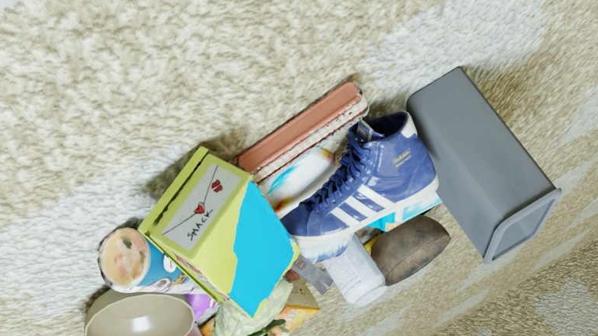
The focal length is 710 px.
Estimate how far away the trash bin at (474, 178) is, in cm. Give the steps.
Edge pixels: (427, 84), (531, 237)
Actual size ≈ 26.2 cm
Apparent size = √((531 - 427)² + (237 - 84)²) = 185 px
Distance = focal length · actual size / apparent size = 710 · 26.2 / 185 = 100.6 cm
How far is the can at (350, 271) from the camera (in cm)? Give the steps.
Edge pixels: (348, 241), (383, 293)
Actual size ≈ 10.8 cm
Apparent size = √((383 - 348)² + (293 - 241)²) = 63 px
Distance = focal length · actual size / apparent size = 710 · 10.8 / 63 = 121.7 cm
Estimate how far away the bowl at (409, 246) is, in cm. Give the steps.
Edge pixels: (376, 265), (445, 228)
Actual size ≈ 15.0 cm
Apparent size = √((445 - 376)² + (265 - 228)²) = 78 px
Distance = focal length · actual size / apparent size = 710 · 15.0 / 78 = 136.5 cm
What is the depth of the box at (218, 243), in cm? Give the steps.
Edge pixels: (167, 188), (283, 275)
Actual size ≈ 17.2 cm
Apparent size = √((283 - 167)² + (275 - 188)²) = 145 px
Distance = focal length · actual size / apparent size = 710 · 17.2 / 145 = 84.2 cm
